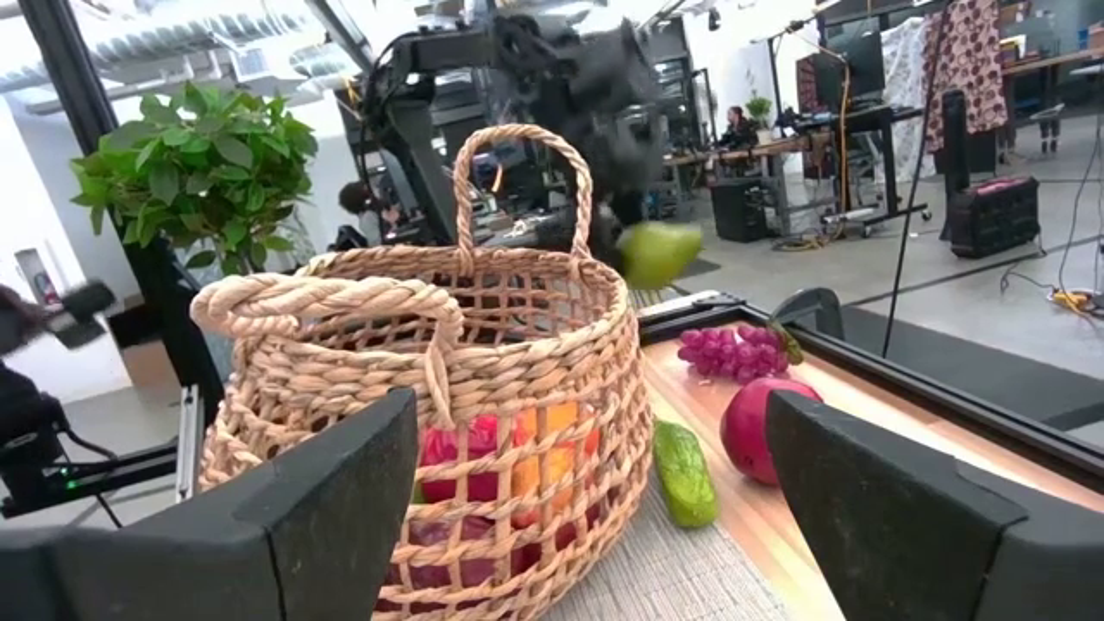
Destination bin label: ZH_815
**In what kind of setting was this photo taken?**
The photo was taken in a large indoor workspace with robotic equipment.

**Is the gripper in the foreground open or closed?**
It is open.

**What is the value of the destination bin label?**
ZH_815

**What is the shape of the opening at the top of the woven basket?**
The opening of the basket is round.

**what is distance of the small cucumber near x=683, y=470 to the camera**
Approximately 40.6 cm

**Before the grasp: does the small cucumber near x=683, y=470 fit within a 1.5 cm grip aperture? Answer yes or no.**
No

